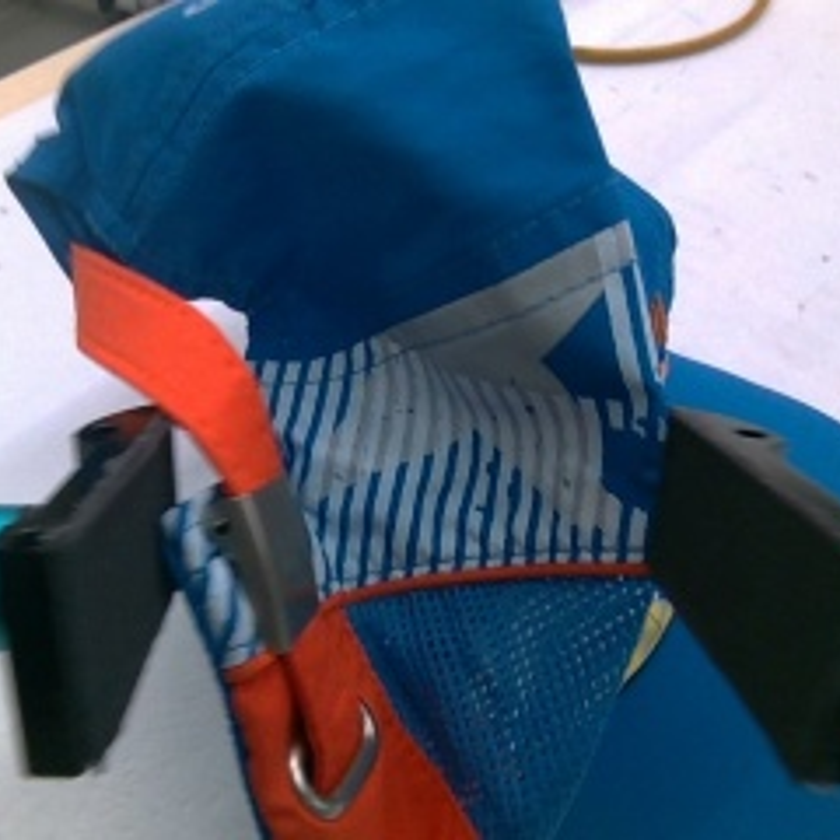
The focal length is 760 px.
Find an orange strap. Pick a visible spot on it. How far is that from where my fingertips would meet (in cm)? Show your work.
Where the fingertips would meet: pixel (407, 470), depth ≈ 11.4 cm
Orange strap: pixel (145, 334), depth ≈ 9.7 cm
Ahead = object depth - fingertip depth = 9.7 - 11.4 = -1.7 cm
Right of the fingertips ≈ -3.5 cm
Down from the fingertips ≈ -1.8 cm
Straight-line distance = √(ahead² + right² + down²) = √((-1.7)² + (-3.5)² + (-1.8)²) = 4.3 cm
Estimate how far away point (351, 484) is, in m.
0.115
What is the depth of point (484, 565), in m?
0.111
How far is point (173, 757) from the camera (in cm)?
18.1
